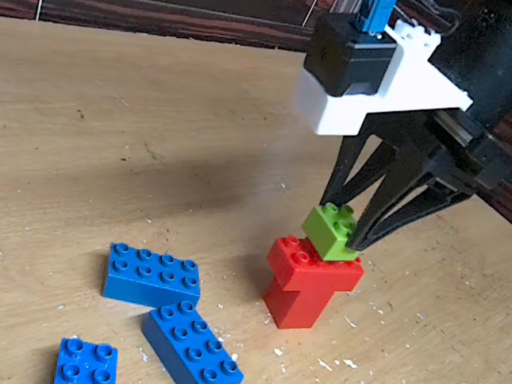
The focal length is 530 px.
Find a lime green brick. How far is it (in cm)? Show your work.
Location: (332, 221)
Opposite edges: (326, 204), (332, 261)
Apparent size = √((332 - 326)² + (261 - 204)²) = 57 px
Actual size ≈ 3.5 cm
Depth = focal length · actual size / apparent size = 530 · 3.5 / 57 = 32.5 cm
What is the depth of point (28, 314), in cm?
31.6
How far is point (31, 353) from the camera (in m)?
0.299
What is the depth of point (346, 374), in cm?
38.7
